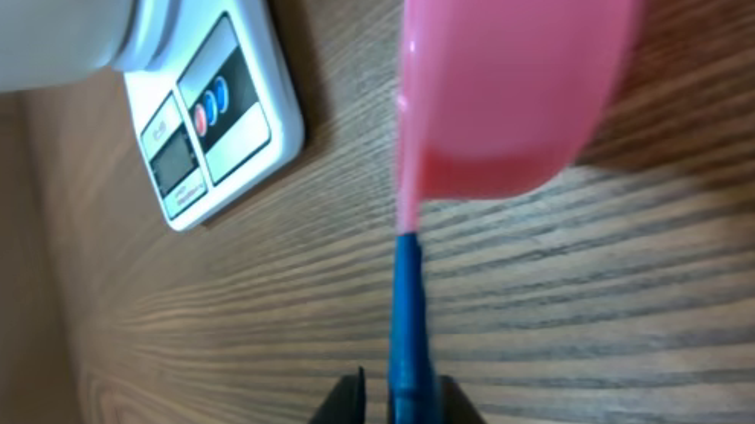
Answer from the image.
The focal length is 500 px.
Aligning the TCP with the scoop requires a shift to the right.
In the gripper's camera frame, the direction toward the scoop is up.
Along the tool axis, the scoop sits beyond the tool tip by 0.030 meters.
